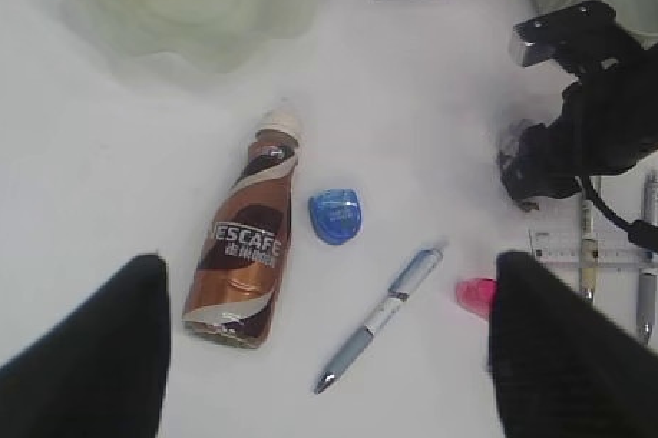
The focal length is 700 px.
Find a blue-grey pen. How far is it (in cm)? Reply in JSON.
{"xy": [427, 259], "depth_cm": 53.5}
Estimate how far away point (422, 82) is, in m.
0.600
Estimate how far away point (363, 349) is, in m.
0.500
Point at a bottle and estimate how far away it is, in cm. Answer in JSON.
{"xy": [247, 245], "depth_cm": 45.7}
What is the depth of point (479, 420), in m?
0.509
